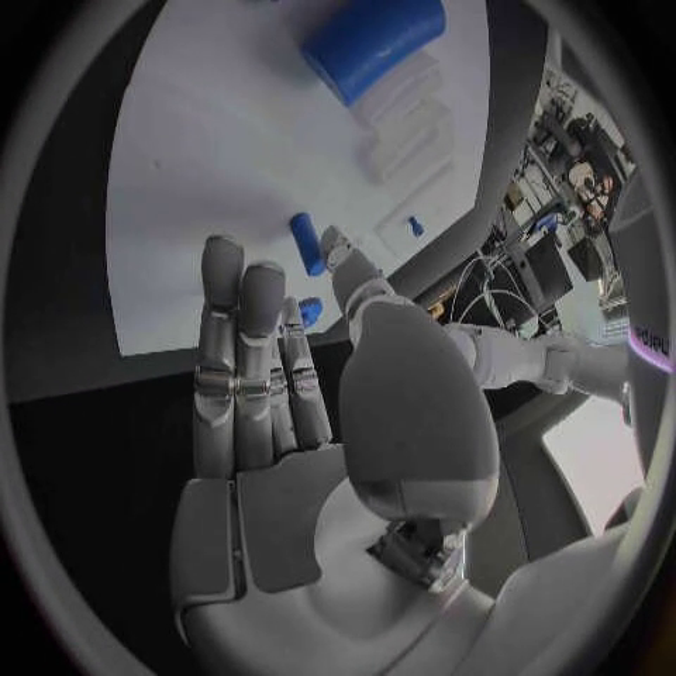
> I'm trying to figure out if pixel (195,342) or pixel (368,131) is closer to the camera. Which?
pixel (368,131)
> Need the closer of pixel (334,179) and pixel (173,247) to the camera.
pixel (173,247)
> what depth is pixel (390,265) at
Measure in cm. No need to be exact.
32
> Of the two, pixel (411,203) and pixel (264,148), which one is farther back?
pixel (411,203)
